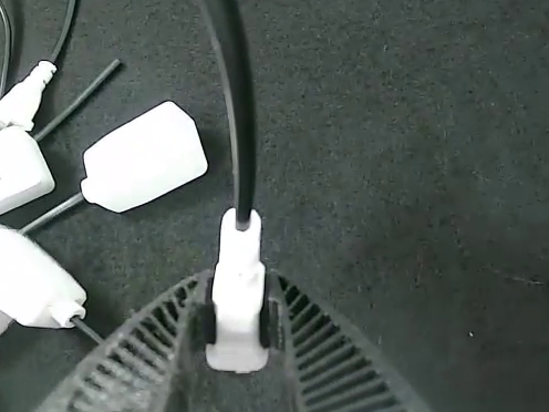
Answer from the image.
camera distance the surface at (x=350, y=208) minus the surface at (x=335, y=393):
0.11 metres.
